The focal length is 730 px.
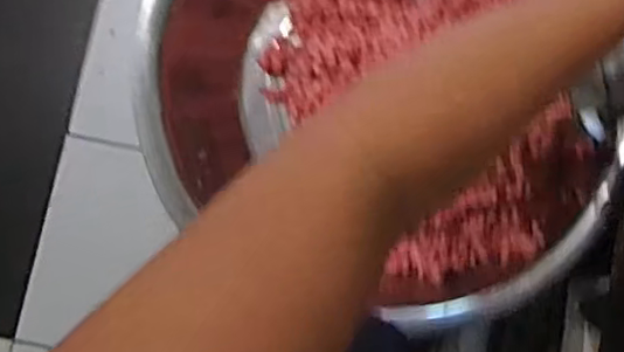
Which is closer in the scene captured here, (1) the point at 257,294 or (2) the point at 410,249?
(1) the point at 257,294

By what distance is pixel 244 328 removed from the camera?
10.42 inches

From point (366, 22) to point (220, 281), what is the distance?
72.6cm

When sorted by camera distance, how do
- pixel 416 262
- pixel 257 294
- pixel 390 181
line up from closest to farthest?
pixel 257 294
pixel 390 181
pixel 416 262

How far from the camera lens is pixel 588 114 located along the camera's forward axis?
55.7 centimetres

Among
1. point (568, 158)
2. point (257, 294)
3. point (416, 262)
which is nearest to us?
point (257, 294)

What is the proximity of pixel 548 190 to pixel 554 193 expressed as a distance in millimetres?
26

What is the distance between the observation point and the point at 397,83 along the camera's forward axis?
342 millimetres

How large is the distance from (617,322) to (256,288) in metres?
0.559

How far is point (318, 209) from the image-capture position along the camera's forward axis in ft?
0.988

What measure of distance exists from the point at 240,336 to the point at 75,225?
51.93 inches

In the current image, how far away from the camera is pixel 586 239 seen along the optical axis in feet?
2.761

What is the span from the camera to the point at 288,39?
0.995 metres

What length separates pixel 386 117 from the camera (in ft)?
1.088

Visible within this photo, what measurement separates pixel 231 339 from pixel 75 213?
1.319 m

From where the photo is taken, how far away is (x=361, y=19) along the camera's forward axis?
3.117 feet

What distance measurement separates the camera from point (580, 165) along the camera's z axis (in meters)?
0.841

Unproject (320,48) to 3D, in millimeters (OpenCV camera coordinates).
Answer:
(13, -166, 946)

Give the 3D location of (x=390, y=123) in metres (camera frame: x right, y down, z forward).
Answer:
(0.037, -0.024, 0.332)

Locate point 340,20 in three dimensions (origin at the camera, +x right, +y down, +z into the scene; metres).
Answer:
(0.038, -0.204, 0.948)

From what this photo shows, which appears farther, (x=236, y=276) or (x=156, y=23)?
(x=156, y=23)
